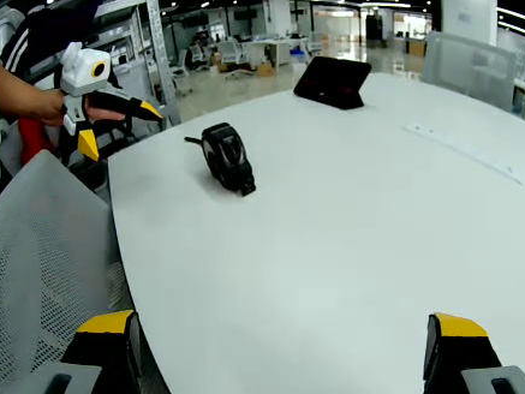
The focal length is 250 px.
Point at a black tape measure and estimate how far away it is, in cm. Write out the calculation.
Pixel: (222, 145)
Edge pixels: (205, 129), (254, 190)
Apparent size = sqrt((254 - 205)^2 + (190 - 129)^2) = 78 px
Actual size ≈ 11.4 cm
Distance = focal length * actual size / apparent size = 250 * 11.4 / 78 = 36.5 cm
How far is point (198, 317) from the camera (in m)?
0.204
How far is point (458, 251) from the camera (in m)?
0.234
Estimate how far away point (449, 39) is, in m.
0.877
